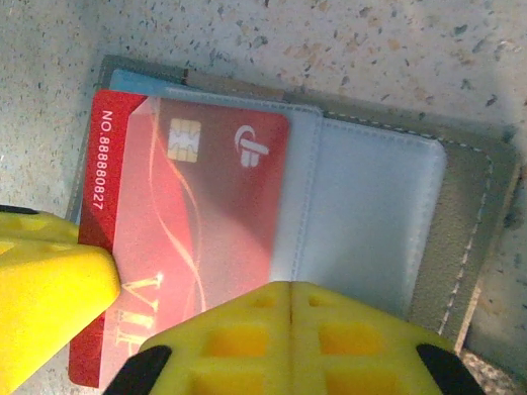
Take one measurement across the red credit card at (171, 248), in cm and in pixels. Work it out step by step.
Physical span ≈ 5.4 cm
Edge pixels: (79, 236), (269, 261)
Apparent span = √((269 - 79)² + (261 - 236)²) = 192 px
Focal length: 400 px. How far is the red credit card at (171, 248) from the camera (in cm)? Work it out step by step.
Distance = focal length × physical span / apparent span = 400 × 5.4 / 192 = 11.2 cm
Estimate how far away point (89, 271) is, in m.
0.103
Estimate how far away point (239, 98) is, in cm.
10.8
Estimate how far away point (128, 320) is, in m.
0.111
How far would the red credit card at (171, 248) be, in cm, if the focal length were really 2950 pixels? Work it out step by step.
Distance = focal length × physical span / apparent span = 2950 × 5.4 / 192 = 83.0 cm
